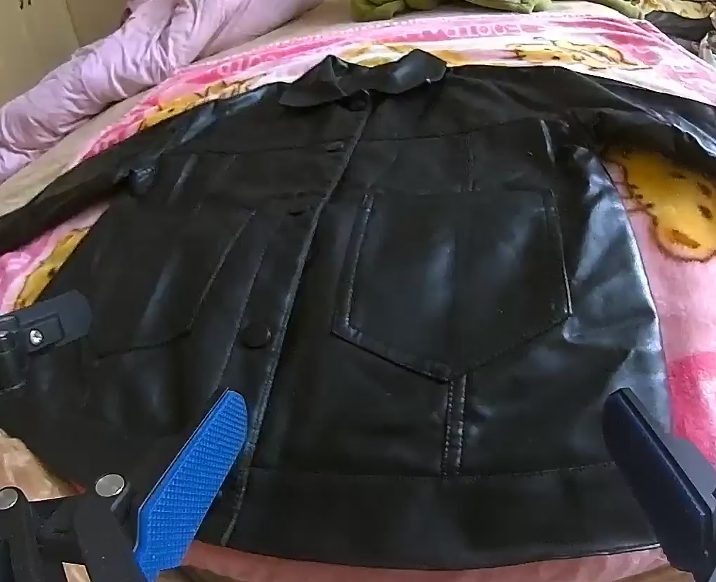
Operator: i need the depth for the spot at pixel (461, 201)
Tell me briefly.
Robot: The spot at pixel (461, 201) sits 29.5 cm from the camera.
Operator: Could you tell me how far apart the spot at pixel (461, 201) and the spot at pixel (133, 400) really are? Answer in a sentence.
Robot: The spot at pixel (133, 400) lies at a distance from the spot at pixel (461, 201) of about 25.6 cm.
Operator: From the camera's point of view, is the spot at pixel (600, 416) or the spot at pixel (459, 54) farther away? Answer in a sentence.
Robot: Given the spot at pixel (459, 54) and the spot at pixel (600, 416), the farther one from the lens is the spot at pixel (459, 54).
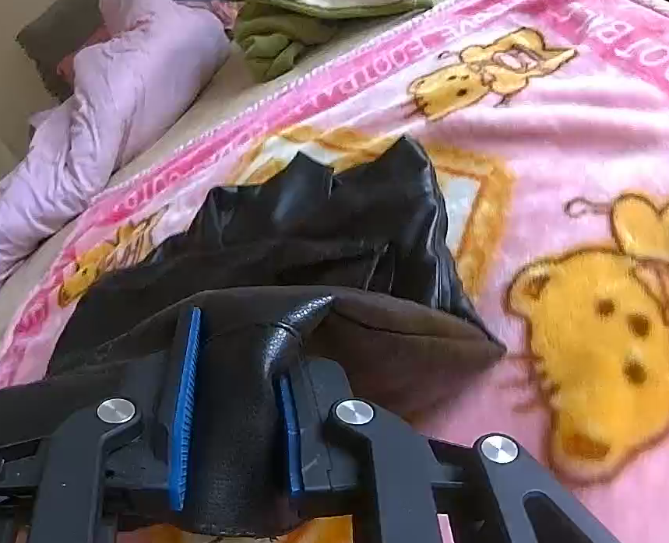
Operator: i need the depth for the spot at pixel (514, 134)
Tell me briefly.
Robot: The spot at pixel (514, 134) sits 40.5 cm from the camera.
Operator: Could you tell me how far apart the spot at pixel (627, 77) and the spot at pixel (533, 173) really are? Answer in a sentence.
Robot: The spot at pixel (533, 173) lies at a distance from the spot at pixel (627, 77) of about 15.2 cm.
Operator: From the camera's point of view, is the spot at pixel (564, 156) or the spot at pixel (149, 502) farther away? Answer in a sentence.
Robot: Given the spot at pixel (149, 502) and the spot at pixel (564, 156), the farther one from the lens is the spot at pixel (564, 156).
